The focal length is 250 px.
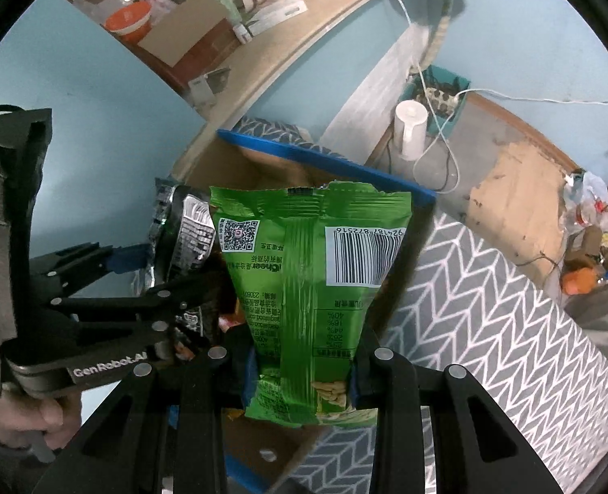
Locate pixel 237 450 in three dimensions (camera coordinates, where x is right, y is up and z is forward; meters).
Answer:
(-0.068, -0.215, 0.192)

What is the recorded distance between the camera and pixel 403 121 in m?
0.744

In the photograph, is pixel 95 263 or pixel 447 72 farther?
pixel 447 72

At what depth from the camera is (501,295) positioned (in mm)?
209

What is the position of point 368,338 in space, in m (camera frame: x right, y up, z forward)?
(0.025, -0.035, 0.089)

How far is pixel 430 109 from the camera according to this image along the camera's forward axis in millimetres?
864

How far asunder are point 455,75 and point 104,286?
1.493m

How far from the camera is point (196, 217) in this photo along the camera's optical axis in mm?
136

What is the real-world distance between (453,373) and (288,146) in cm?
19.5

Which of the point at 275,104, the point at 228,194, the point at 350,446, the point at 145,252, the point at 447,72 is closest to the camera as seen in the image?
the point at 228,194

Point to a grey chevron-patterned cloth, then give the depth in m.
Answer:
(492, 327), 0.207 m

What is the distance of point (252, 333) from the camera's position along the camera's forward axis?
83 millimetres

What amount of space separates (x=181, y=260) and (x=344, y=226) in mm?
106

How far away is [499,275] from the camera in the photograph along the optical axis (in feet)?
0.704

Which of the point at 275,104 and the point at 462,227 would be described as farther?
the point at 275,104

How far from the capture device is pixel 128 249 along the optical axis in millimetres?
150

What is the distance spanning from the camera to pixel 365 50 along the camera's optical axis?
534 mm

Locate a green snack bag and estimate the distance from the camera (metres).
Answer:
[310, 289], 0.077 metres

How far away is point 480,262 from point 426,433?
0.671ft
